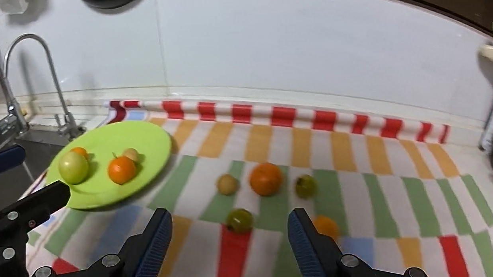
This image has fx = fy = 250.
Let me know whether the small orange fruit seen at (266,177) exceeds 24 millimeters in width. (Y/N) Y
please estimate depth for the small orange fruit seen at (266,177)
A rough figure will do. 286 millimeters
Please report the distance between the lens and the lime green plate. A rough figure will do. 416 millimeters
